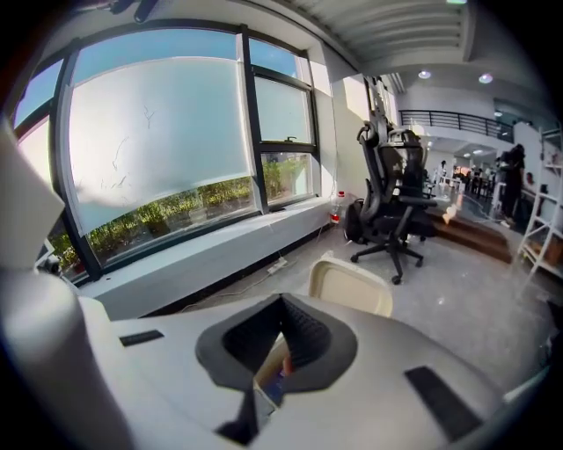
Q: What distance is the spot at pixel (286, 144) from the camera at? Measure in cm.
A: 127.9 centimeters
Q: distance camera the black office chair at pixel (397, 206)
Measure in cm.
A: 80.6 centimeters
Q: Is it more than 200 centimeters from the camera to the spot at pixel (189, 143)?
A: no
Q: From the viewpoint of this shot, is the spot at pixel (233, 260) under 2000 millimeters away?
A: yes
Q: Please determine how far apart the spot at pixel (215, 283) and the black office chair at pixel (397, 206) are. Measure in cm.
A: 148.5 centimeters
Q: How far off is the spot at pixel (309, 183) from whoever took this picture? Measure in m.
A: 1.772 meters
